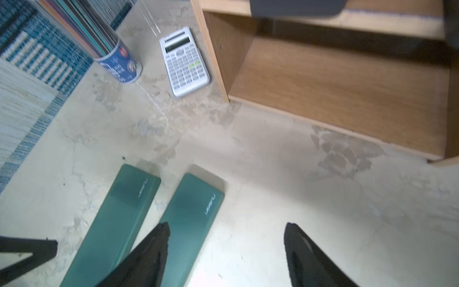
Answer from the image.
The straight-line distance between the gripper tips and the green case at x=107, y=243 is 24.9 centimeters.
